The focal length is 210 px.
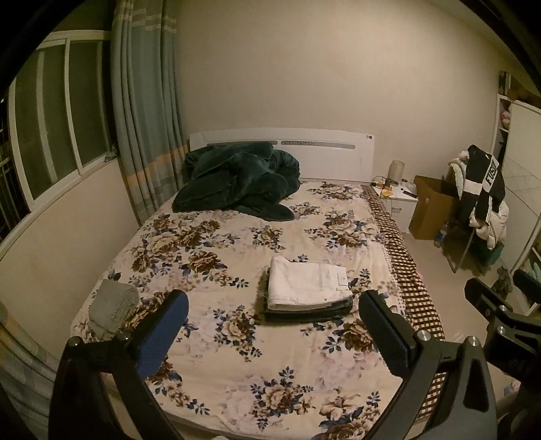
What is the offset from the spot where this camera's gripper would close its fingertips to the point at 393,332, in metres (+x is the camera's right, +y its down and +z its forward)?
(0.061, 0.016, -0.050)

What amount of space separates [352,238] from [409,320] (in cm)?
58.6

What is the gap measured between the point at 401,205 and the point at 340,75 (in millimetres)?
1325

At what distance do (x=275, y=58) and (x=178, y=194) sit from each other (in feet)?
4.711

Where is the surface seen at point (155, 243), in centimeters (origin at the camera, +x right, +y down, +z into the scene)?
(-70.1, 8.0, 110.6)

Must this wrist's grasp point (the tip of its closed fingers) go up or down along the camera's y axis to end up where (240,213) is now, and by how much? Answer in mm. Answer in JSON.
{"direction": "up", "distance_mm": 142}

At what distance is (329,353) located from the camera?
2.032ft

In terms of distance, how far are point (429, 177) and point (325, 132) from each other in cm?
132.9

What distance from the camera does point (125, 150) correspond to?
1.126 metres

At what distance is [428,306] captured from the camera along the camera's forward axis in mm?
699

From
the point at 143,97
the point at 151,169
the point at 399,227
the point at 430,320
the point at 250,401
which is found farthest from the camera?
the point at 399,227

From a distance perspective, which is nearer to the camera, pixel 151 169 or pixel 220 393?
pixel 220 393

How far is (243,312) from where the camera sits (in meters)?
0.774

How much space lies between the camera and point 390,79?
4.240ft

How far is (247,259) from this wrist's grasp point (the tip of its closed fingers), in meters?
0.902

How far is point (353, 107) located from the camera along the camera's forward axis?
1532mm

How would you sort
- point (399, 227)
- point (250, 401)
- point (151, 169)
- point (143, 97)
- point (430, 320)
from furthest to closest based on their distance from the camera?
point (399, 227), point (151, 169), point (143, 97), point (430, 320), point (250, 401)

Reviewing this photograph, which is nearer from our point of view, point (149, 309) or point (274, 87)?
point (149, 309)

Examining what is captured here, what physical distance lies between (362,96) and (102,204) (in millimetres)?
2265

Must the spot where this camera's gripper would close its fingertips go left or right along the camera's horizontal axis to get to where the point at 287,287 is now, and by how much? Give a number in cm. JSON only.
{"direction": "right", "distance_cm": 5.5}

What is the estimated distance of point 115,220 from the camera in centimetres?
121.4

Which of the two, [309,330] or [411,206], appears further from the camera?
[411,206]

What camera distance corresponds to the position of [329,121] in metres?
1.645

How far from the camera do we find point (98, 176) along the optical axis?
3.277 feet

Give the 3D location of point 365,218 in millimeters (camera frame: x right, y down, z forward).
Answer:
(625, -76, 1300)

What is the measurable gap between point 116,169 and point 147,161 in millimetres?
280

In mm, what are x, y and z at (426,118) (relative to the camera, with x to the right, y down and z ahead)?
(1549, -1117, 1415)
